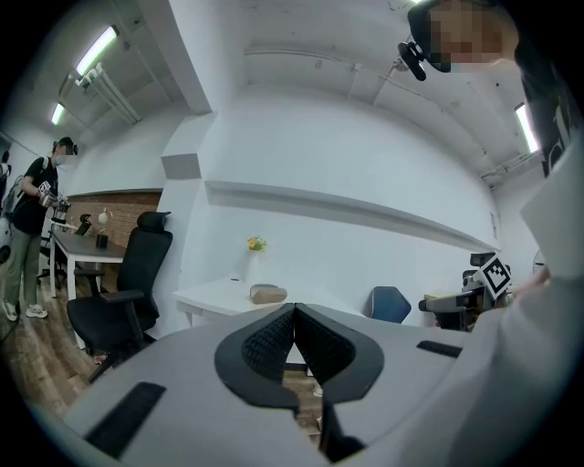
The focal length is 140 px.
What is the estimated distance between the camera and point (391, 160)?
3.821 feet

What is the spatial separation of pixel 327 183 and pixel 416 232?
1160 millimetres

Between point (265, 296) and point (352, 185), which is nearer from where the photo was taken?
point (265, 296)

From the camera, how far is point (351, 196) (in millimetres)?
1037

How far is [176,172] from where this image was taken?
91.9cm

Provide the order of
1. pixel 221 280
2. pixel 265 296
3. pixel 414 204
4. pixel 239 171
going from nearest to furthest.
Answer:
pixel 265 296 < pixel 221 280 < pixel 239 171 < pixel 414 204

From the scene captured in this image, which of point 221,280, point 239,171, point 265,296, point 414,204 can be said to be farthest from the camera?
point 414,204

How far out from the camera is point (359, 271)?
1.097 m

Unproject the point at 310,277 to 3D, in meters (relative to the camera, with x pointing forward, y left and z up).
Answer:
(1.064, -0.144, -0.354)

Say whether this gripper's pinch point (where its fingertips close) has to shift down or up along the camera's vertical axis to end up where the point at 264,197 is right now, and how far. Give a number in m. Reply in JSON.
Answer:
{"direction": "up", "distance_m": 0.366}

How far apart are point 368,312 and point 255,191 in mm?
1452

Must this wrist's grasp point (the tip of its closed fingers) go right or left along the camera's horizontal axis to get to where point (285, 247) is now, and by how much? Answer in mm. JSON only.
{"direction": "left", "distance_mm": 68}

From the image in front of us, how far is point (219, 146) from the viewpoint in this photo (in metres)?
1.049

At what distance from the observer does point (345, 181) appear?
1057 millimetres

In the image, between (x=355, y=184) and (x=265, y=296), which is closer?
(x=265, y=296)

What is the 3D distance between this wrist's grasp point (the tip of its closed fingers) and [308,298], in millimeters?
745

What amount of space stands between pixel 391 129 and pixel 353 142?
78.1 cm

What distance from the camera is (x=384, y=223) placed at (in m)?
1.193

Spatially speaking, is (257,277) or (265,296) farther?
(257,277)

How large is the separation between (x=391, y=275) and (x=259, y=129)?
6.085 feet

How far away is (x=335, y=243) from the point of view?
1125mm

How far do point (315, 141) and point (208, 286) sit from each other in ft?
4.547

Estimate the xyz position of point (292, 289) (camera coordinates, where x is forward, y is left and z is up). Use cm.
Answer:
(103.2, 0.1, -44.0)

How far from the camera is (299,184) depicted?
1020mm

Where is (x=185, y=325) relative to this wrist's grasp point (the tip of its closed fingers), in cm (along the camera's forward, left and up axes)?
(33.3, 47.3, -34.6)

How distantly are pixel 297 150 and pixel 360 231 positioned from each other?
0.909m

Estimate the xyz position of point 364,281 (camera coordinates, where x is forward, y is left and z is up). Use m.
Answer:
(1.084, -0.625, -0.418)
